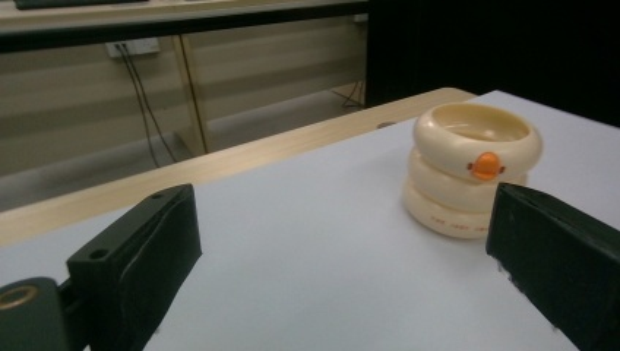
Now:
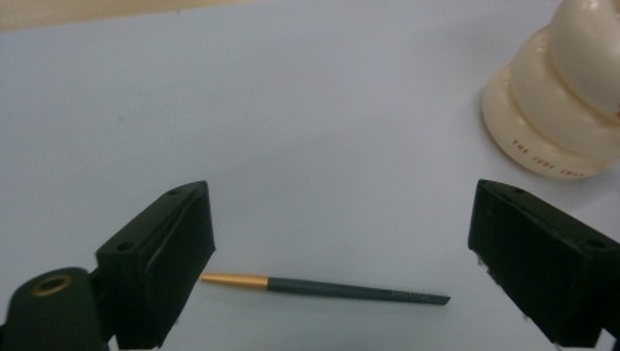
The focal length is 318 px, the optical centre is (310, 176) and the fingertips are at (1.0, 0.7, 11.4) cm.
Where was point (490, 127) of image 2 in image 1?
[415, 216]
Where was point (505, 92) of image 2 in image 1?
[414, 190]
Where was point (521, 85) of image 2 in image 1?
[420, 182]
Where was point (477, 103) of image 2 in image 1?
[403, 205]
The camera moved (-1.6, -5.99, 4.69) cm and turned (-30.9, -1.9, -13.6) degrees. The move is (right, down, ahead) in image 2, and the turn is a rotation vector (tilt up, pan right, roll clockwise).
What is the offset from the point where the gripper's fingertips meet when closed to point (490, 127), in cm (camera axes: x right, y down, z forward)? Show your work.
In image 1: (415, 216)
Lens distortion: small
With the camera's turn undone = (415, 216) rotated by (30.9, 1.9, 13.6) degrees = (442, 66)
Shift in y = 66 - 127 = -61 px
Pixels from centre = 66 - 176 = -110 px
Depth = (focal length * move down - pixels from centre * move ahead) / shift = (318 * (-5.99) - (-110) * 4.69) / (-61) = (-1904.82 - (-515.9)) / (-61) = -1388.92 / (-61) = 22.8 cm
Right of the camera = (x - centre x) * depth / focal length = (490 - 310) * 22.8 / 318 = 12.9 cm
Down from the camera = (y - centre y) * depth / focal length = (127 - 176) * 22.8 / 318 = -3.5 cm
From the fingertips = (right, down, depth) - fingertips = (12.9, -3.5, 22.8) - (1.0, 0.7, 11.4) = (11.9, -4.2, 11.4) cm
Would closing now pinch that exact spot? no
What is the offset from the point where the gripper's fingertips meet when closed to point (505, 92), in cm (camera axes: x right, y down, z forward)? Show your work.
In image 1: (414, 190)
Lens distortion: small
With the camera's turn undone = (414, 190) rotated by (30.9, 1.9, 13.6) degrees = (453, 36)
Shift in y = 36 - 92 = -56 px
Pixels from centre = 36 - 176 = -140 px
Depth = (focal length * move down - pixels from centre * move ahead) / shift = (318 * (-5.99) - (-140) * 4.69) / (-56) = (-1904.82 - (-656.6)) / (-56) = -1248.22 / (-56) = 22.3 cm
Right of the camera: about 13.8 cm
Down from the camera: about -6.0 cm
From the fingertips = (right, down, depth) - fingertips = (13.8, -6.0, 22.3) - (1.0, 0.7, 11.4) = (12.8, -6.7, 10.9) cm
Would closing now pinch that exact spot? no
